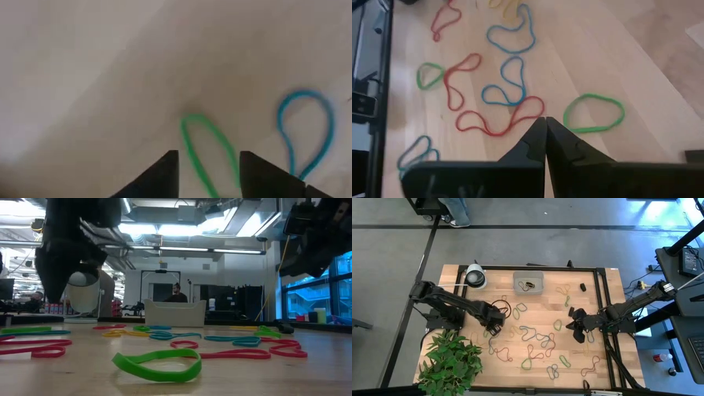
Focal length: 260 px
How much distance separates the camera from the spot at (168,174) in centimeters? A rough figure will do. Number only. 8
distance from the spot at (270,157) to the spot at (168,174) in centimeters? A rough figure will do. Number only. 9
Is distance camera to the spot at (31,196) smaller than 9 centimeters? Reply YES or NO. NO
Can you tell how far the spot at (290,0) is from the camera in centimeters? A rough figure will do. Number only. 13
